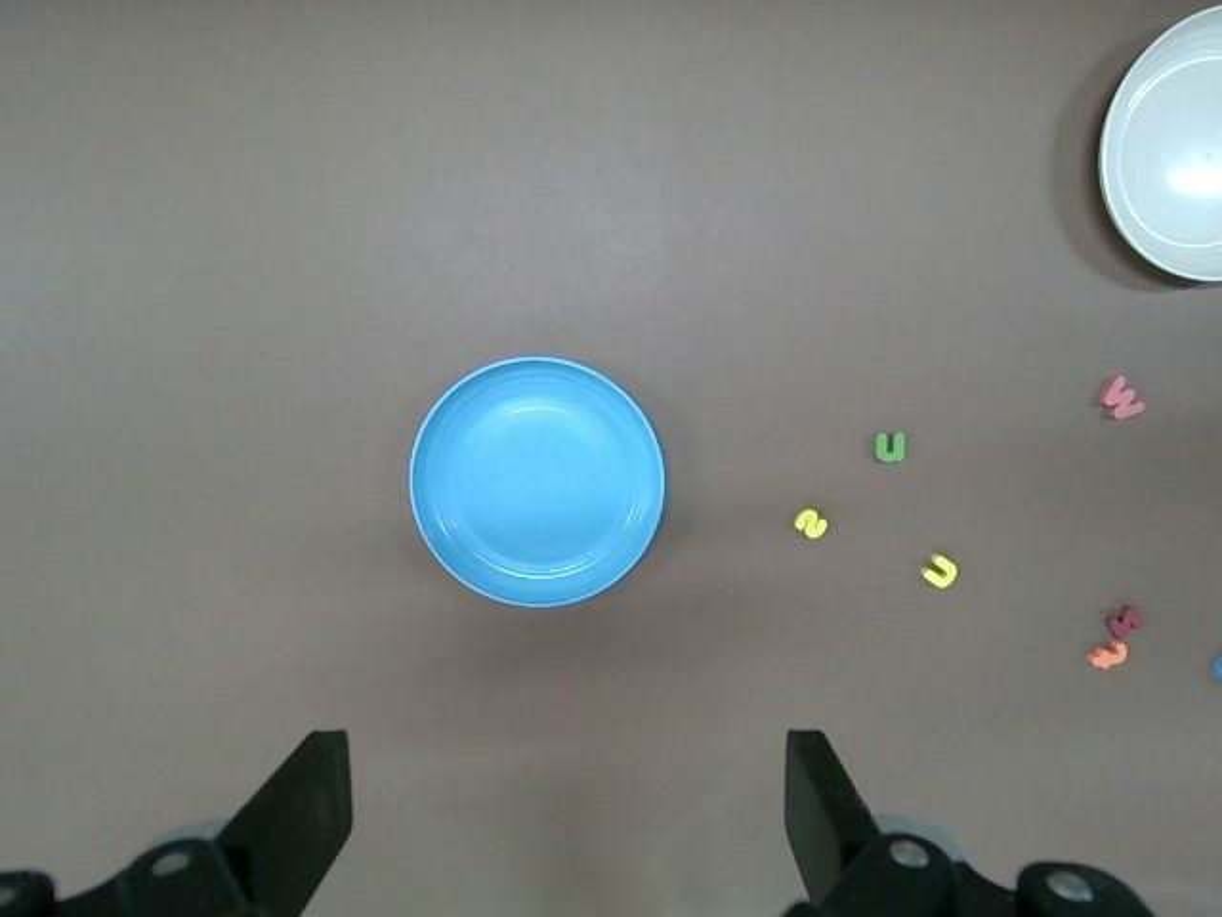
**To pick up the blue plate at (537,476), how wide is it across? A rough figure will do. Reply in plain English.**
The width of the blue plate at (537,476) is 20 cm.

